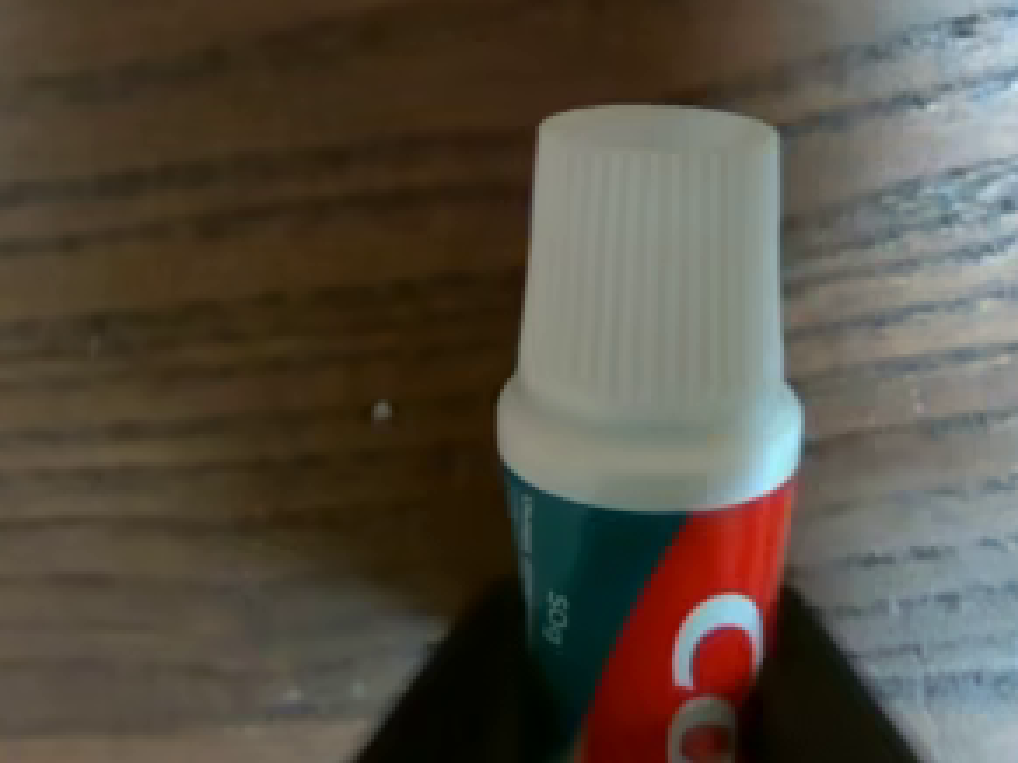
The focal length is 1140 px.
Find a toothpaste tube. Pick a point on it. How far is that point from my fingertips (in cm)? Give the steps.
Where the fingertips would meet: at (646, 629), depth ≈ 9.5 cm
Toothpaste tube: at (645, 414), depth ≈ 7.2 cm
Ahead = object depth − fingertip depth = 7.2 − 9.5 = -2.3 cm
Right of the fingertips ≈ 0.0 cm
Down from the fingertips ≈ -2.2 cm
Total distance = √(ahead² + right² + down²) = √((-2.3)² + 0.0² + (-2.2)²) = 3.2 cm
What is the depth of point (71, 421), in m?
0.10
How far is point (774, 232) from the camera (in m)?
0.08
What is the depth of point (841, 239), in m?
0.09
